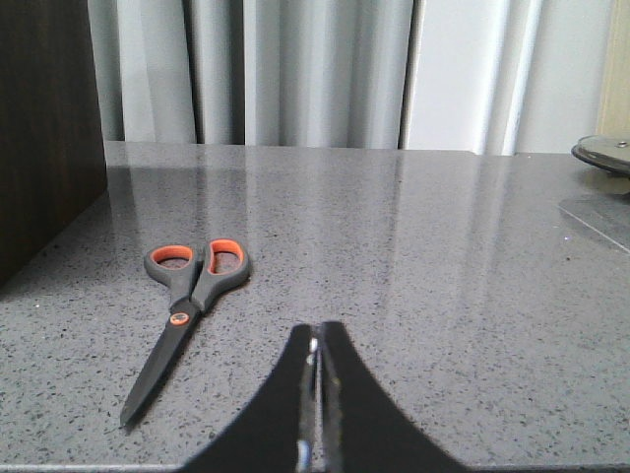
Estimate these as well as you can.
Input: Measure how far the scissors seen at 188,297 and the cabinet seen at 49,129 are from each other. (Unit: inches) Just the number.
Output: 7.7
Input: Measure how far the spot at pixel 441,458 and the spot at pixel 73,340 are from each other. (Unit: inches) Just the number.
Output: 10.7
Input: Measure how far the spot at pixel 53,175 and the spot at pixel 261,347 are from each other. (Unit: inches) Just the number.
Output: 9.7
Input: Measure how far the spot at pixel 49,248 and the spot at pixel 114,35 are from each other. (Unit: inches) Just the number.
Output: 18.4
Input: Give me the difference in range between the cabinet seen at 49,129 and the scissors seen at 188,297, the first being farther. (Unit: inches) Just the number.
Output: 2.9
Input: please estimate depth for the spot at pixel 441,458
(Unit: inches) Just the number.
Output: 2.5
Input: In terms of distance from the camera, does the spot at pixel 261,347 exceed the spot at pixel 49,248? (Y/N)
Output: N
